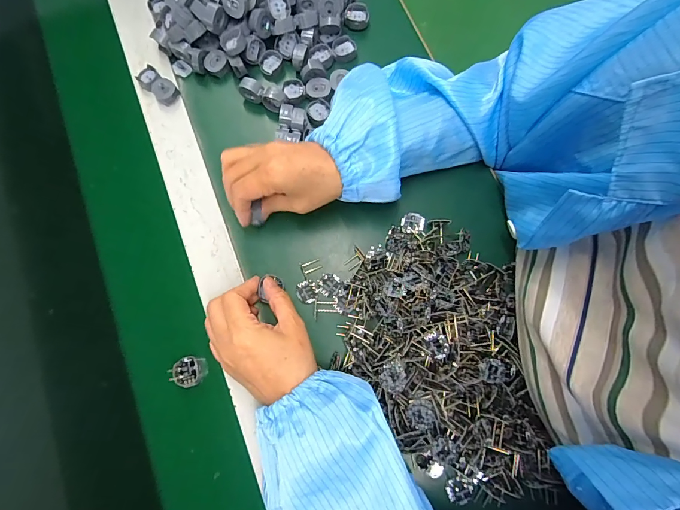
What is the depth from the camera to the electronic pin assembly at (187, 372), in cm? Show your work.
Opposite edges: (167, 371), (208, 371)
Physical size across the line of sight ≈ 4.2 cm
Size in pixels = 208 - 167 = 41 px
Focal length ≈ 350 px
Distance = focal length * physical size / size in pixels = 350 * 4.2 / 41 = 35.9 cm
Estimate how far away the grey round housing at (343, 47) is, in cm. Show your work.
Opposite edges: (344, 35), (344, 63)
Physical size across the line of sight ≈ 3.4 cm
Size in pixels = 63 - 35 = 28 px
Distance = focal length * physical size / size in pixels = 350 * 3.4 / 28 = 42.5 cm
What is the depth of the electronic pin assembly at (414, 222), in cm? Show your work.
Opposite edges: (400, 223), (425, 223)
Physical size across the line of sight ≈ 2.7 cm
Size in pixels = 425 - 400 = 25 px
Distance = focal length * physical size / size in pixels = 350 * 2.7 / 25 = 37.8 cm
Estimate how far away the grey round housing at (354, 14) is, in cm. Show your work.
Opposite edges: (355, 2), (355, 31)
Physical size across the line of sight ≈ 3.6 cm
Size in pixels = 31 - 2 = 29 px
Distance = focal length * physical size / size in pixels = 350 * 3.6 / 29 = 43.4 cm
